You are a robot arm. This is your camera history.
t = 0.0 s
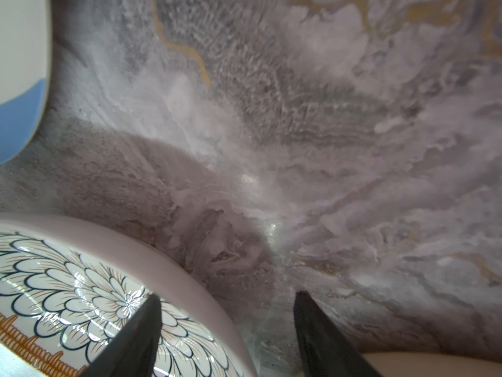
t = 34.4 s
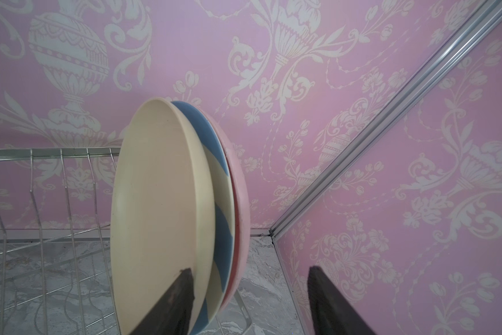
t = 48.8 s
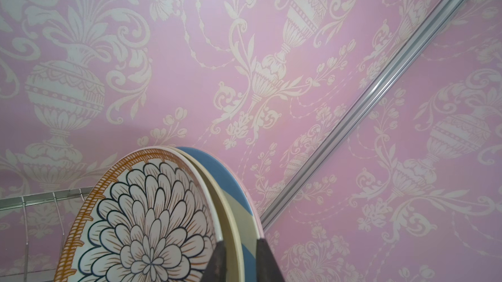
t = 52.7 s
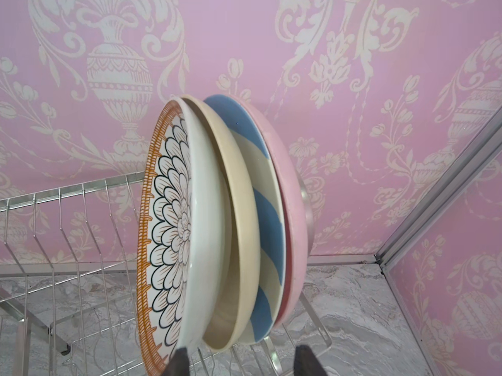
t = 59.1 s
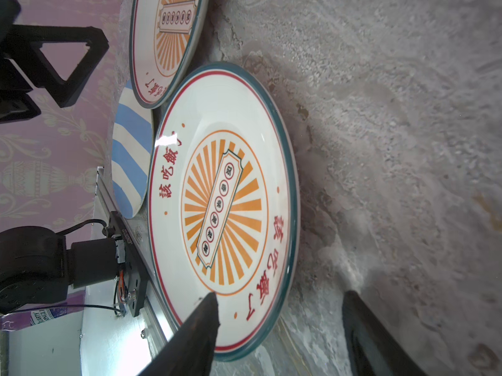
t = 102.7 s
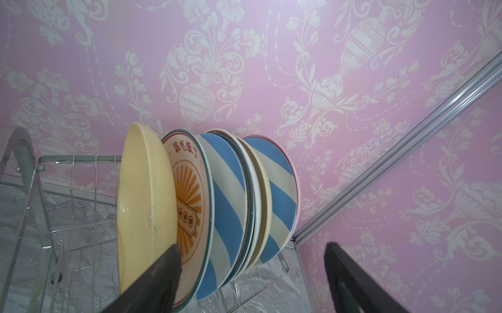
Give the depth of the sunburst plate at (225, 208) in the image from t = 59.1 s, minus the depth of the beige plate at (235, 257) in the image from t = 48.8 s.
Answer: 0.064 m.
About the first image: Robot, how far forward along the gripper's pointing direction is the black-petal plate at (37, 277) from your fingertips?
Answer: 0.051 m.
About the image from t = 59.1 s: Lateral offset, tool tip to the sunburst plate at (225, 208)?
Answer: Left by 0.042 m.
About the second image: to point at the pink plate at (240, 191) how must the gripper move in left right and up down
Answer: Left by 0.005 m, then up by 0.012 m.
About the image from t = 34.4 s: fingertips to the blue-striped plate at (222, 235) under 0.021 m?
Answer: Nope.
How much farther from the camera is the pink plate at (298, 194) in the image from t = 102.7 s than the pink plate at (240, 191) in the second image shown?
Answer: 0.112 m.
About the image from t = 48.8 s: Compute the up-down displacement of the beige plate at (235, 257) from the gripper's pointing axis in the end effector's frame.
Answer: Down by 0.015 m.
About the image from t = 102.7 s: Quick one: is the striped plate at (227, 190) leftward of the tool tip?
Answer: Yep.
